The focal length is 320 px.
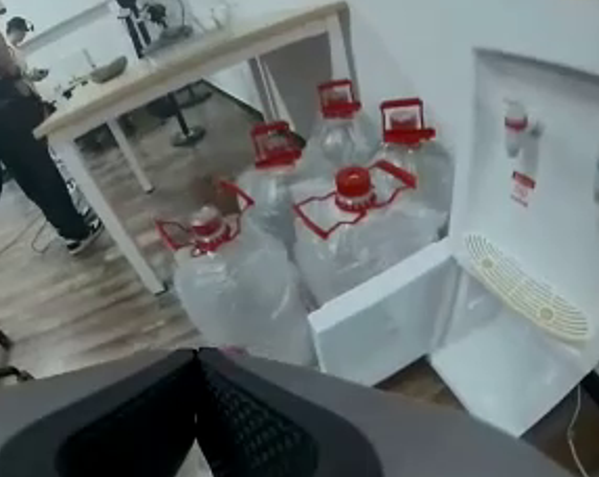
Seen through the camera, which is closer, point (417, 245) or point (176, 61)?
point (417, 245)

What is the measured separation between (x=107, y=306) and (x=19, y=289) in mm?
759

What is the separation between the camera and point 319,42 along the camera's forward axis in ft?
3.351

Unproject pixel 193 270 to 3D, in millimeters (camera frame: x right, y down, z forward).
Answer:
(-210, 69, 614)

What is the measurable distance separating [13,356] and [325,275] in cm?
136.7

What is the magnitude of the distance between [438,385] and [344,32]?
1.032 meters

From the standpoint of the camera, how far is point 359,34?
0.878 metres

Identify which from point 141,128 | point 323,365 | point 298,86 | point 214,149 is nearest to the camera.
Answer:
point 323,365

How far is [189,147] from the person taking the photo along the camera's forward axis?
2.139 m

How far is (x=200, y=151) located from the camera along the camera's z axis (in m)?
2.043

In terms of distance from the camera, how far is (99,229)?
5.190 ft

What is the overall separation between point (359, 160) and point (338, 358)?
1.756 feet

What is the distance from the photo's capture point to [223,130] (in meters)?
2.208

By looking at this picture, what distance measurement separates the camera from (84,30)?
2.759 meters

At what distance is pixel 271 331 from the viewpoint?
0.653 m

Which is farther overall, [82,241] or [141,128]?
[141,128]

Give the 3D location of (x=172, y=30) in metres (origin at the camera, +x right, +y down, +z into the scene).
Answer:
(-0.569, -1.027, 1.255)

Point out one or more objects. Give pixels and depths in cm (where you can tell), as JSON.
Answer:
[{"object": "door", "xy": [380, 312], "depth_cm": 56.0}, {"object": "dispenser", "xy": [577, 197]}]
